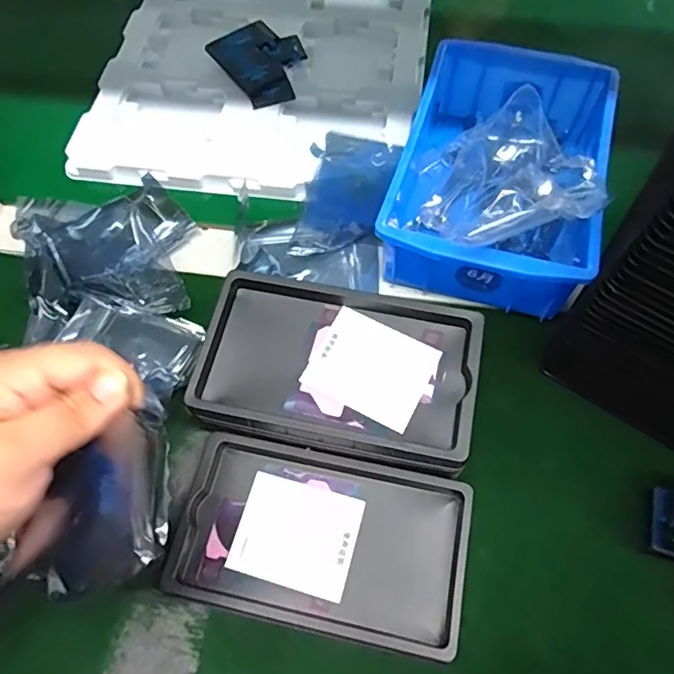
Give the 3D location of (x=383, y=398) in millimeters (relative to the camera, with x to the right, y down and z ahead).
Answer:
(27, 35, 316)

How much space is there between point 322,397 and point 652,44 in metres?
0.500

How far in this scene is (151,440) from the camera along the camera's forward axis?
0.320 metres

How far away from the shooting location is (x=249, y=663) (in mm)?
285

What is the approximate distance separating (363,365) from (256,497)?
0.100m

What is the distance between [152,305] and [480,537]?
25.9 cm

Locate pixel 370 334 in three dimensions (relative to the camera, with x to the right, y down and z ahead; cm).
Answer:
(2.0, -0.2, 33.4)

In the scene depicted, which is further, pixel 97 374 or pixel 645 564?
pixel 645 564

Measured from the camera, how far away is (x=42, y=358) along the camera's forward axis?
0.717ft

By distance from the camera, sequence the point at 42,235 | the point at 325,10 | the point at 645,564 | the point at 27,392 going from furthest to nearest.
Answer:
the point at 325,10 → the point at 42,235 → the point at 645,564 → the point at 27,392

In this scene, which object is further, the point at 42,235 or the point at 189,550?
the point at 42,235

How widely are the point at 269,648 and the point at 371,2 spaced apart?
0.558 m

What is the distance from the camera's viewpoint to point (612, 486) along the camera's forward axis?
31.5cm

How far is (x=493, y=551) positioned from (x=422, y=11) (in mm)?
483

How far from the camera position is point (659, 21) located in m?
0.535

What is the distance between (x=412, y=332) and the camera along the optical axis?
0.335m

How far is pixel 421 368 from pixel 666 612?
0.182 m

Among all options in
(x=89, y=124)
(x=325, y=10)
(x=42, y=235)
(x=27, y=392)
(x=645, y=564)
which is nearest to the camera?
(x=27, y=392)

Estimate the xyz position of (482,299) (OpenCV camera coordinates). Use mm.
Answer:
(98, -25, 367)

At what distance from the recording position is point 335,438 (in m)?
0.300

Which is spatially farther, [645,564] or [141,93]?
[141,93]

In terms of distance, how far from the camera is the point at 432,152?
1.406 feet

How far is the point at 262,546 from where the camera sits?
310 mm
